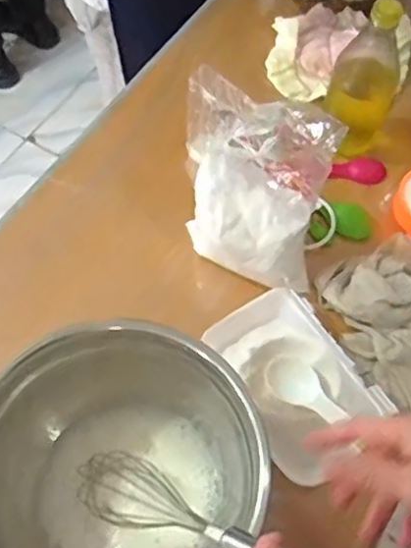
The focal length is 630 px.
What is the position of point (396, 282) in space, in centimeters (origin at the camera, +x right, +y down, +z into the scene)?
(18.0, 0.8, 59.0)

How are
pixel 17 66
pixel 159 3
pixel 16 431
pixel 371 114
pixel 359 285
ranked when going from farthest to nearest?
1. pixel 17 66
2. pixel 159 3
3. pixel 371 114
4. pixel 359 285
5. pixel 16 431

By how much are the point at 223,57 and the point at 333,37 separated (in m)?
0.133

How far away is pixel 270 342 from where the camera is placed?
59.0 centimetres

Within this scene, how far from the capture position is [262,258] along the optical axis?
576 millimetres

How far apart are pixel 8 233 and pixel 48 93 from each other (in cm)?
122.0

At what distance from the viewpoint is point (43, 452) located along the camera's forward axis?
533 millimetres

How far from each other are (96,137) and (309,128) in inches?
11.59

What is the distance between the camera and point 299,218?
1.845 ft

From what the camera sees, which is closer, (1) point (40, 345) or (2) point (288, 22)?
(1) point (40, 345)

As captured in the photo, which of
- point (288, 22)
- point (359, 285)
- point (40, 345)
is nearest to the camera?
point (40, 345)

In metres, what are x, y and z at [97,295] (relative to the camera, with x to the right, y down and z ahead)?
(-0.115, 0.023, 0.679)

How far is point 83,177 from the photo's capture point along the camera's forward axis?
69.1 centimetres

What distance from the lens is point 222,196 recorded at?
1.836 ft

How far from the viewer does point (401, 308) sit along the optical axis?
57.9 cm

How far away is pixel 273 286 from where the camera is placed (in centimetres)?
61.9

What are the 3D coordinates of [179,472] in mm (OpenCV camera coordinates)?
(-22, 166, 521)

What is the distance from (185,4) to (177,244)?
34.6cm

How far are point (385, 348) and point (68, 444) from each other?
0.975 feet

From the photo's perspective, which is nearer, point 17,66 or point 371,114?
point 371,114

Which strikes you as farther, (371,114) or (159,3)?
(159,3)

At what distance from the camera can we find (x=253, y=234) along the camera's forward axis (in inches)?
22.36

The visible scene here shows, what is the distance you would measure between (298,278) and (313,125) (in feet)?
0.597
